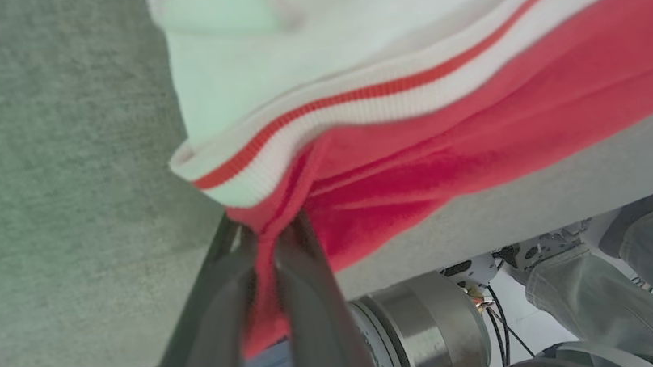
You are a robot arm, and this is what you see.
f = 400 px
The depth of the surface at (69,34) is 64 millimeters.
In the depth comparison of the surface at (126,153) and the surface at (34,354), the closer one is the surface at (126,153).
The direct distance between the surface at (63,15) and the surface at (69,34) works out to 4 millimeters.
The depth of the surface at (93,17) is 64 millimeters.
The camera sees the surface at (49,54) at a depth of 65 millimeters.
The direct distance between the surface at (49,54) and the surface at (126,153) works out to 28 millimeters.
